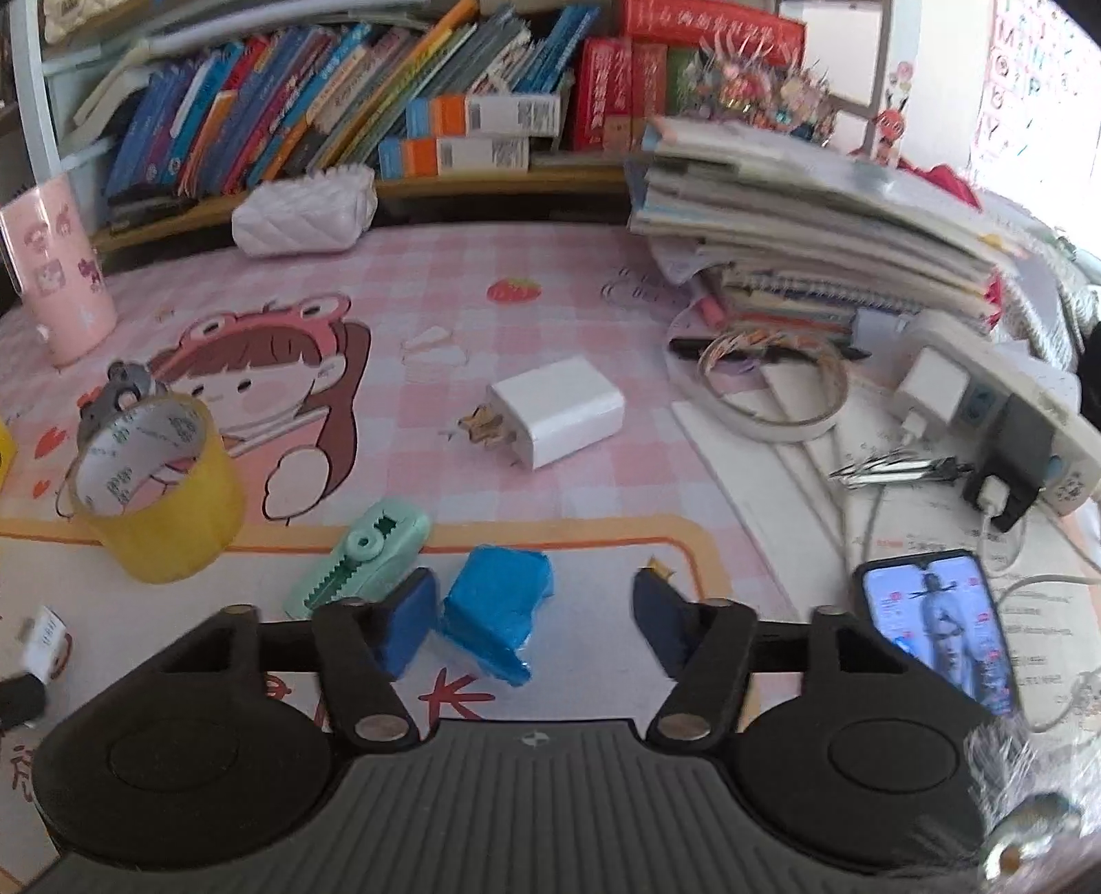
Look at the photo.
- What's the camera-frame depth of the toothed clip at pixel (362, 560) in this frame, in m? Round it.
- Approx. 0.18 meters
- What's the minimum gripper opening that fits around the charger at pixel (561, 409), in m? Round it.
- Approx. 0.06 meters
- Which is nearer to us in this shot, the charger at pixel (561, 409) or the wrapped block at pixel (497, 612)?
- The wrapped block
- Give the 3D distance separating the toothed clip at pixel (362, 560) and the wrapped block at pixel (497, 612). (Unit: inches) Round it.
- Approx. 2 inches
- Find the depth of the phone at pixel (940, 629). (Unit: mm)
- Approx. 154 millimeters
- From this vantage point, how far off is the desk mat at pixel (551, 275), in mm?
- Approx. 381 millimeters
